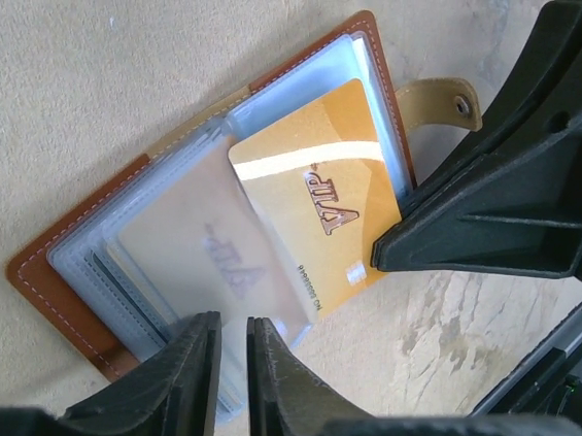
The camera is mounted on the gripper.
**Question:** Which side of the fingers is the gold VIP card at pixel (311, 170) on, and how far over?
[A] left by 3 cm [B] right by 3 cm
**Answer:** B

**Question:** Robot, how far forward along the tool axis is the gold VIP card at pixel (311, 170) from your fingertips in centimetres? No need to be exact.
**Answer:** 5 cm

